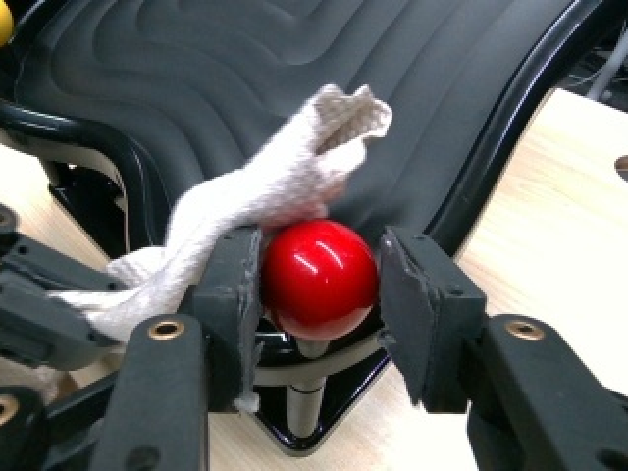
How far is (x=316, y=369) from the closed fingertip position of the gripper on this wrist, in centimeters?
4.0

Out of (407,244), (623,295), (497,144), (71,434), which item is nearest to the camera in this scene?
(71,434)

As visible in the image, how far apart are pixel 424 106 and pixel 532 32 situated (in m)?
0.04

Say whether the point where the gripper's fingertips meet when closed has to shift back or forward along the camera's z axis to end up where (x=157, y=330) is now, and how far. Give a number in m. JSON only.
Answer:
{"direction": "back", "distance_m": 0.044}

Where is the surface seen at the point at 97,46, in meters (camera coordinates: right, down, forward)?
(-0.124, -0.108, 0.233)

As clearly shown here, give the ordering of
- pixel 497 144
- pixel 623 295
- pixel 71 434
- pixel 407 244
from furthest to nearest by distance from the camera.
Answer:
1. pixel 623 295
2. pixel 497 144
3. pixel 407 244
4. pixel 71 434

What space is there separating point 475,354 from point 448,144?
100 millimetres

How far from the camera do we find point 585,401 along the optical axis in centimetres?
5.7

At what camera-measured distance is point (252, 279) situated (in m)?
0.08

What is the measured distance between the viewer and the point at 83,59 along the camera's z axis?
23.1 centimetres

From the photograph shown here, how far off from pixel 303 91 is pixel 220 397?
0.15 metres

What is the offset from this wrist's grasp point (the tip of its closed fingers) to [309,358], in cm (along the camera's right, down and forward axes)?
(-0.2, 2.8, 1.4)

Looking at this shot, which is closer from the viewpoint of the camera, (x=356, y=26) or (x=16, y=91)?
(x=356, y=26)

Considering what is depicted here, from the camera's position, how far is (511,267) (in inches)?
11.87

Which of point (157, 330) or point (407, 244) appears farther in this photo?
point (407, 244)

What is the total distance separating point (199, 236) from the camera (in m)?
0.10

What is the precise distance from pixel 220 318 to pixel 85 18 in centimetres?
25.6

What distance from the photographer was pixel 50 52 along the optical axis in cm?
23.9

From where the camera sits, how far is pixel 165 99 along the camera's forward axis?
0.674 ft

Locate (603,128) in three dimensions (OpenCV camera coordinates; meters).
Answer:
(0.269, -0.100, 0.415)

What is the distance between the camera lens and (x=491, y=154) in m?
0.15

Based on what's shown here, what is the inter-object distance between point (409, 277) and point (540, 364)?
0.094 feet

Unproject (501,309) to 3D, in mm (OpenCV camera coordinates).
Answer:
(118, 47, 278)

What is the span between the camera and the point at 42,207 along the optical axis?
31.1 cm

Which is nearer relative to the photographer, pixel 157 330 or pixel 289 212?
pixel 157 330

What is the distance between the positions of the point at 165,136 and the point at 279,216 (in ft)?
0.36

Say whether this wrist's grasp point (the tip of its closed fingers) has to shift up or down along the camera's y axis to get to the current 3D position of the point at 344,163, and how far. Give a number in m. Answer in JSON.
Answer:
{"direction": "up", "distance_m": 0.028}
